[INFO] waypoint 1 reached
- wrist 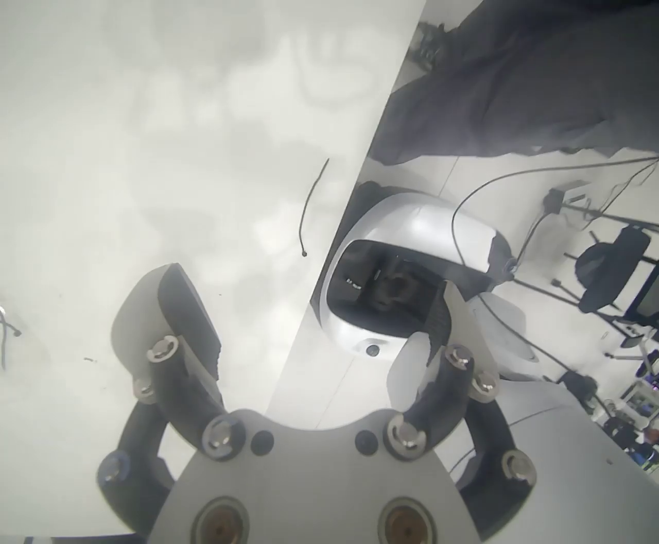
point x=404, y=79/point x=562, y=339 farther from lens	point x=562, y=339
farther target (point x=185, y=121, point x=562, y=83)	point x=562, y=83
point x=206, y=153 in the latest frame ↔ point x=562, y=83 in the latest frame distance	0.478 m
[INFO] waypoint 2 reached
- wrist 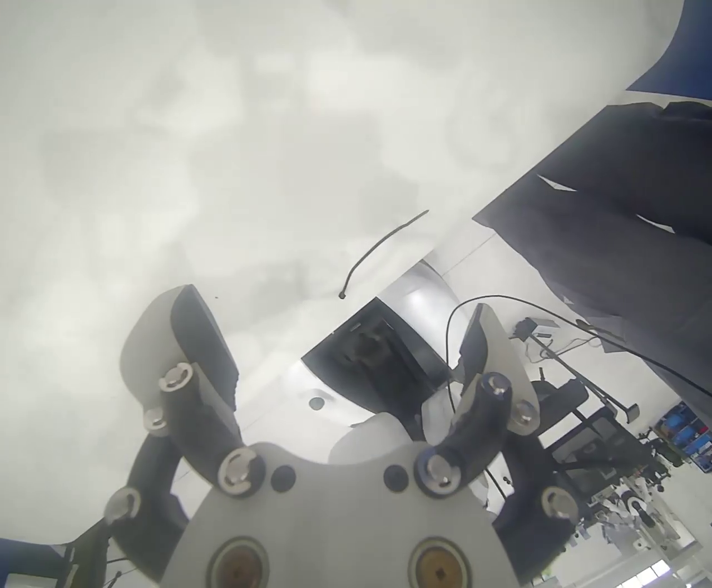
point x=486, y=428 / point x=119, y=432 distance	0.326 m
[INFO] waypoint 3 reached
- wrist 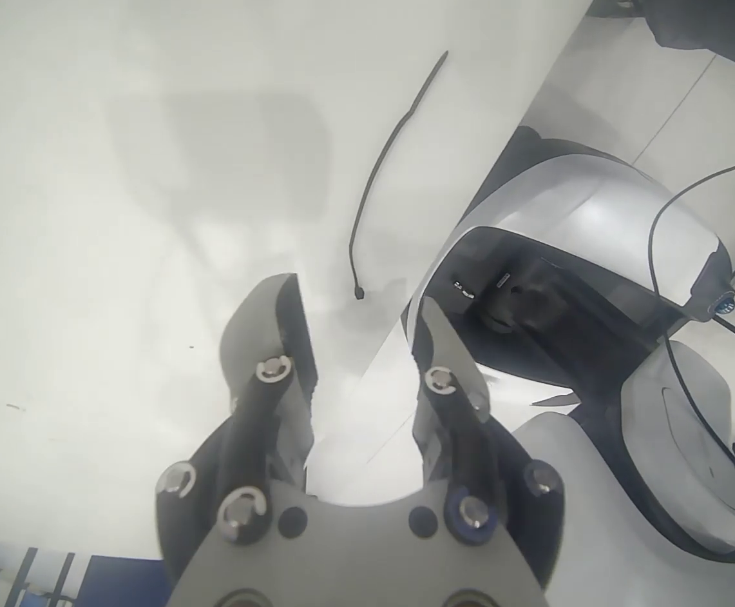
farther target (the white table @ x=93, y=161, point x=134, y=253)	point x=134, y=253
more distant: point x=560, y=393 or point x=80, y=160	point x=560, y=393
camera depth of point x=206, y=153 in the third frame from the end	0.191 m
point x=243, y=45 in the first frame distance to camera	0.166 m
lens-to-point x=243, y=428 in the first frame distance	0.062 m
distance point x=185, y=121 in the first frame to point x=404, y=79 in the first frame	0.844 m
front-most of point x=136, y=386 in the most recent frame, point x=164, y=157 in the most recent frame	point x=164, y=157 in the most recent frame
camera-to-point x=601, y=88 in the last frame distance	0.675 m
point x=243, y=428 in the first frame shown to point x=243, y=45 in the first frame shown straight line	0.230 m
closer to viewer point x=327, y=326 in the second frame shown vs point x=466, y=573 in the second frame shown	point x=466, y=573 in the second frame shown
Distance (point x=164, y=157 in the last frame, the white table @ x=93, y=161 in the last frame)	0.026 m
